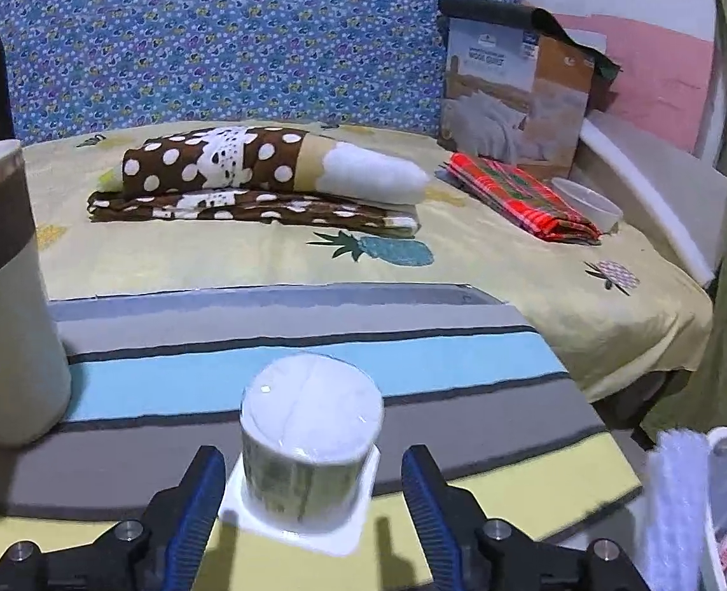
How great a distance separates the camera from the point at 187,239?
0.470m

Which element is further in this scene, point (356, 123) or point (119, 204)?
point (356, 123)

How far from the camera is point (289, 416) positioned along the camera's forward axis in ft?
0.378

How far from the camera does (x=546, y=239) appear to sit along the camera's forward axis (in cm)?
71.3

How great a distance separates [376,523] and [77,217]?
59.5cm

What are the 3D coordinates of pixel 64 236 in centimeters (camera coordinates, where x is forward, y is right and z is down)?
(42.9, -41.2, -10.0)

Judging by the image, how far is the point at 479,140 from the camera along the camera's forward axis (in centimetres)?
116.0

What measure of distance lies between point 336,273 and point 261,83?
0.915m

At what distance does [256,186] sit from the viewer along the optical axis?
21.44 inches

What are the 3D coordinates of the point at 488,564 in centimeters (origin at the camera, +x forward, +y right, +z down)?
(6.3, 2.8, 5.3)

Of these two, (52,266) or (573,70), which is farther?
(573,70)

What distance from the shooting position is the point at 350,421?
118 mm

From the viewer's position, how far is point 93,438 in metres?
0.148

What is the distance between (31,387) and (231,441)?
101 mm

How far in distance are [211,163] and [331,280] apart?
0.255 meters

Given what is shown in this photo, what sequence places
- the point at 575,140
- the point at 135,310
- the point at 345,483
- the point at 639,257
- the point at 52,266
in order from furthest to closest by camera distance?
1. the point at 575,140
2. the point at 639,257
3. the point at 52,266
4. the point at 135,310
5. the point at 345,483

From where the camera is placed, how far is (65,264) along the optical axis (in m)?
0.375

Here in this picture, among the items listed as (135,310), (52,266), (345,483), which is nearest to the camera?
(345,483)

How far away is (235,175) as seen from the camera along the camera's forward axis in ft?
1.728

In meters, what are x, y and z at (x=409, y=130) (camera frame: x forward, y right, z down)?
(1.334, 0.179, -0.601)

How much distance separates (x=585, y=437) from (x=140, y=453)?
25.6 centimetres

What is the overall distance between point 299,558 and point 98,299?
23.1cm

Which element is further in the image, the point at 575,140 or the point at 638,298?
the point at 575,140
